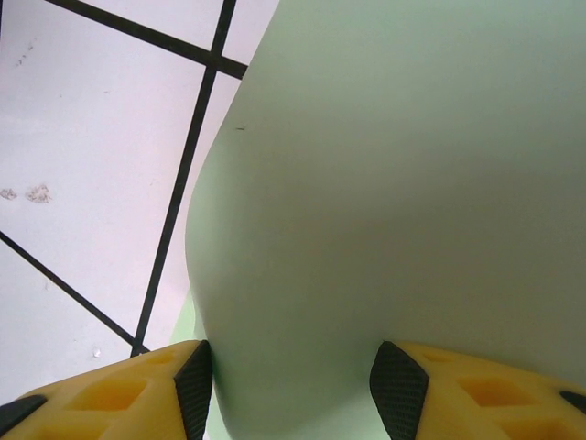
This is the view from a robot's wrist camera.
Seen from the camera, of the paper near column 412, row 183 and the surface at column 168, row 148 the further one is the surface at column 168, row 148.
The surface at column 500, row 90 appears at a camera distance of 7.1 centimeters.
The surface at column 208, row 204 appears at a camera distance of 10.6 centimeters.
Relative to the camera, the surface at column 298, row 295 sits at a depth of 9.8 centimeters.
